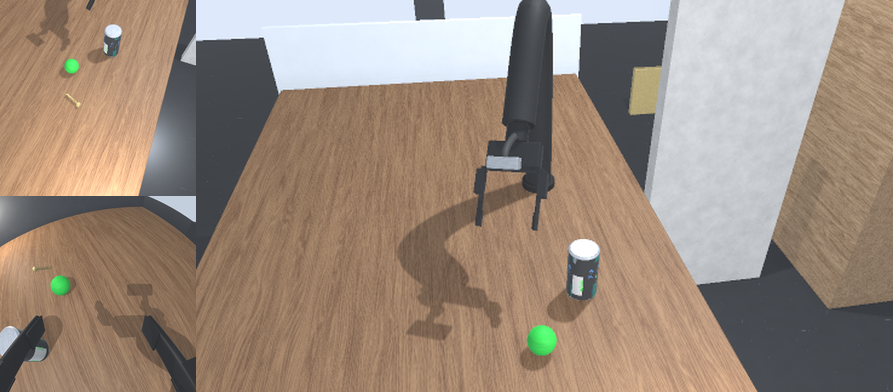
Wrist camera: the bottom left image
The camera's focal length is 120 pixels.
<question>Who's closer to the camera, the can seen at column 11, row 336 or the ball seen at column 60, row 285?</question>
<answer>The can is nearer the lens.</answer>
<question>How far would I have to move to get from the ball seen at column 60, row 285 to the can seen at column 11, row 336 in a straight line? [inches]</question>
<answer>They're about 6.9 inches apart.</answer>
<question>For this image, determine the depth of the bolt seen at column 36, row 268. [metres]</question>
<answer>About 0.379 metres.</answer>
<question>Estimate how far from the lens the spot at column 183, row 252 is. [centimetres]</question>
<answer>The spot at column 183, row 252 sits about 41.9 centimetres away.</answer>
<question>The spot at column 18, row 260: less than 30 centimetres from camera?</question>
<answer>No.</answer>
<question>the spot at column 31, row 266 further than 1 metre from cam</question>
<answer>No.</answer>
